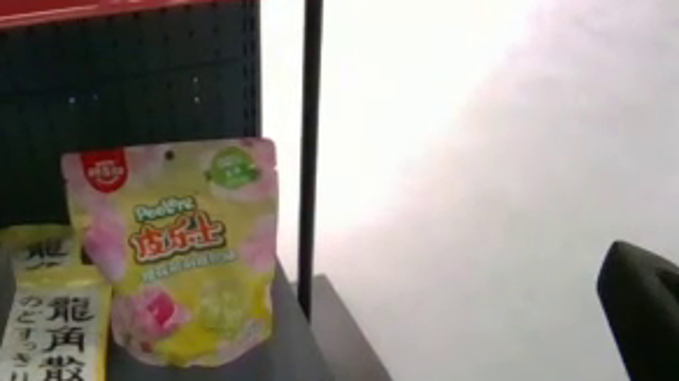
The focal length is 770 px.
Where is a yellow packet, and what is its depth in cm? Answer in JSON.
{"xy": [170, 200], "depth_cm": 62.1}
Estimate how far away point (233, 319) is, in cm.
68.7
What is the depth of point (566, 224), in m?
1.667
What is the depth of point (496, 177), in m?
1.759
